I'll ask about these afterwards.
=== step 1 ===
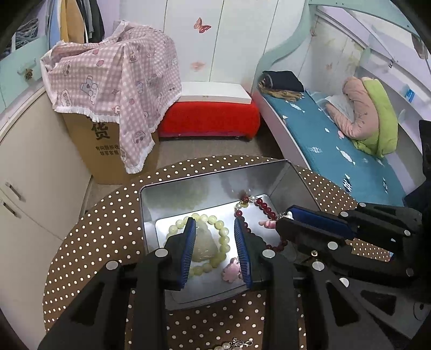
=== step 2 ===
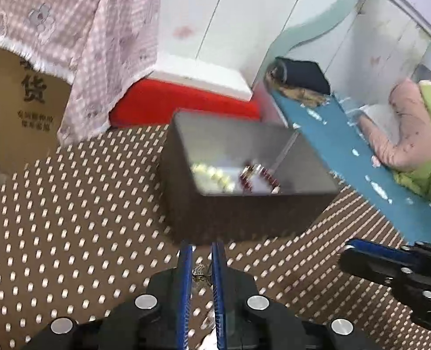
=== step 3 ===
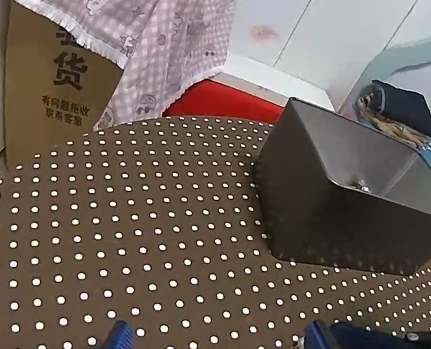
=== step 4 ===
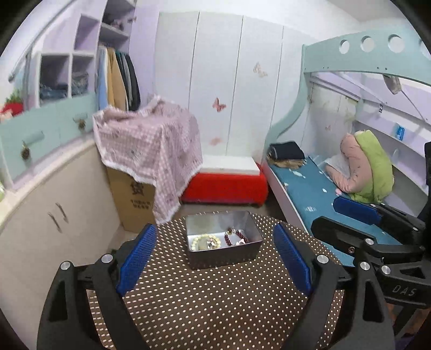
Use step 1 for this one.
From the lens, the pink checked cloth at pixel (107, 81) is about 17.0in away.
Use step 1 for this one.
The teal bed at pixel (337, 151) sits 32.4in from the camera.
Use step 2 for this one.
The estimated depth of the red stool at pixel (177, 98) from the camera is 49.3in.
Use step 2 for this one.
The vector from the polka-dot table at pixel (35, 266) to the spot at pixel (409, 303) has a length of 9.7in.
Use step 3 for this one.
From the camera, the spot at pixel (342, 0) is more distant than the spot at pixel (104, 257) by 44.8in.
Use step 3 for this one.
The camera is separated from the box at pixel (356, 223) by 7.8in.
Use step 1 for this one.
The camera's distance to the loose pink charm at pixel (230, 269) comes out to 5.8in.
